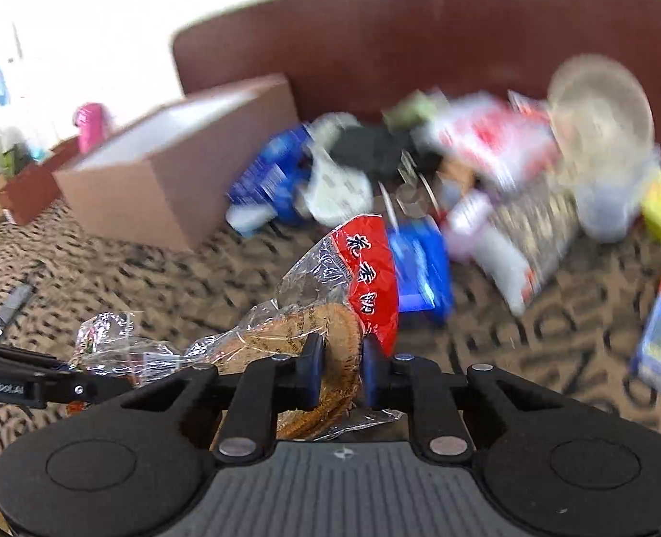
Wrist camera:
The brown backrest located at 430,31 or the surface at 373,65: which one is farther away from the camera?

the surface at 373,65

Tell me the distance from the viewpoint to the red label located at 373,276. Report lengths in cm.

14.4 centimeters

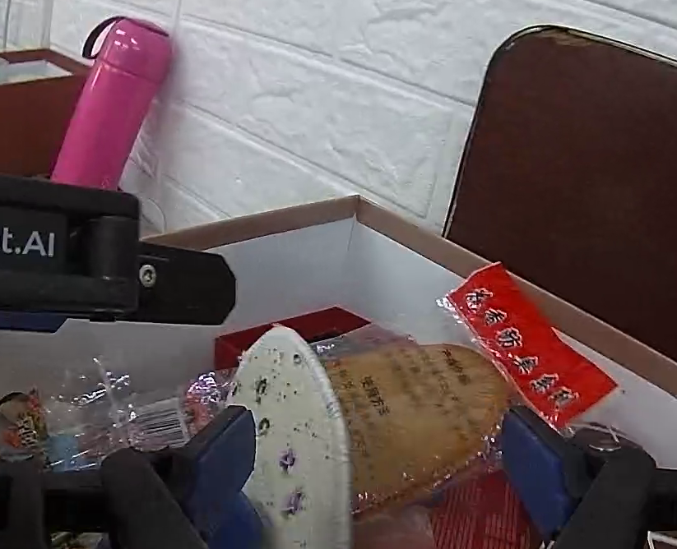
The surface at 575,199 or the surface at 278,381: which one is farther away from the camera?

the surface at 575,199

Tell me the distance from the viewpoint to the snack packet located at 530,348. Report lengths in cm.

27.3 centimeters

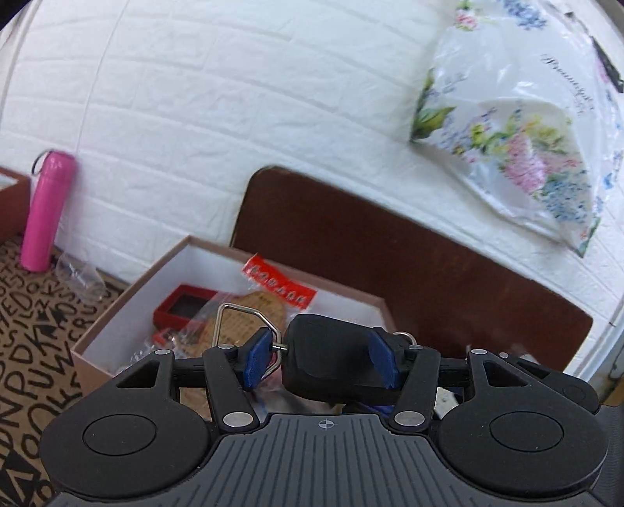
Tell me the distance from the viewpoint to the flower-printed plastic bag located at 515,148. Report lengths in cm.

32.6 centimeters

